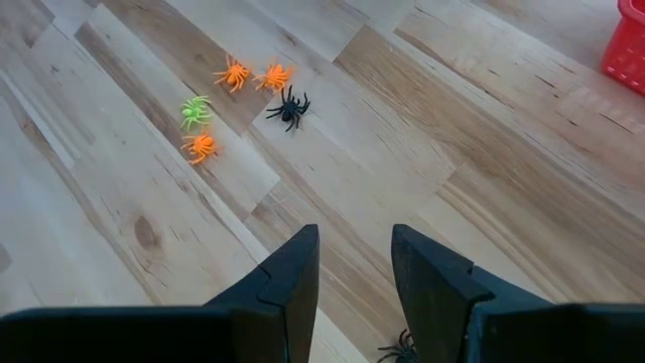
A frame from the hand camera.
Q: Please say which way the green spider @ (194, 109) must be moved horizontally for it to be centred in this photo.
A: right
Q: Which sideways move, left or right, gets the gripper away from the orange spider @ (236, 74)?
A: right
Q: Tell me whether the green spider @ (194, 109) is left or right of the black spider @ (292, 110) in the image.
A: left
